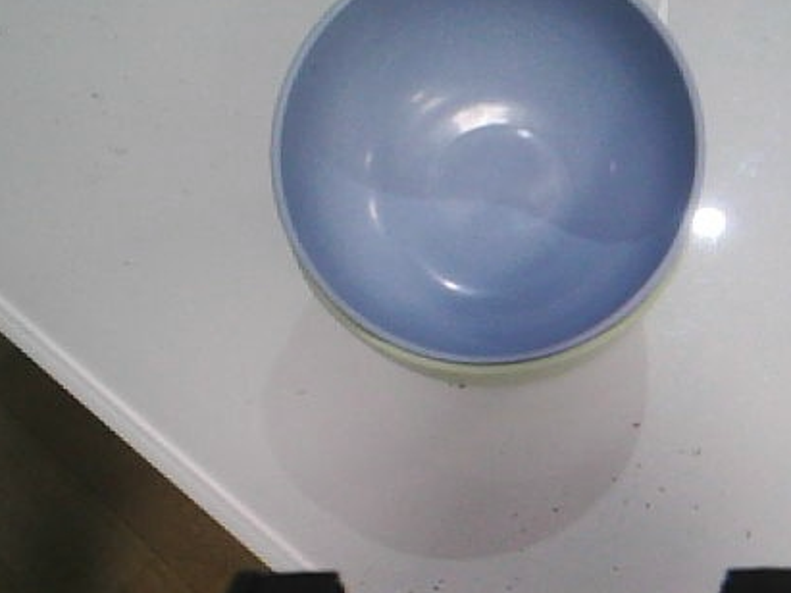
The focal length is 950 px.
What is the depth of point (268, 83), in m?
0.402
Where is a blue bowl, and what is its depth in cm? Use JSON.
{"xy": [485, 120], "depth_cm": 35.0}
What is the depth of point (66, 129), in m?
0.396
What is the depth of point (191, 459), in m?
0.340
